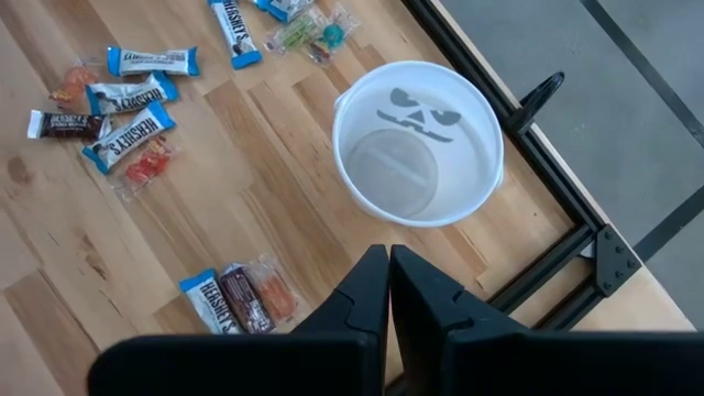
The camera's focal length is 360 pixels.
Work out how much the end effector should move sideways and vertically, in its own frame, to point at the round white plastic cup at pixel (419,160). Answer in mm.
right by 59 mm / down by 50 mm
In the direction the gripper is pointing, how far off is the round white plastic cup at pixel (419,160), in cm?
~31.4 cm
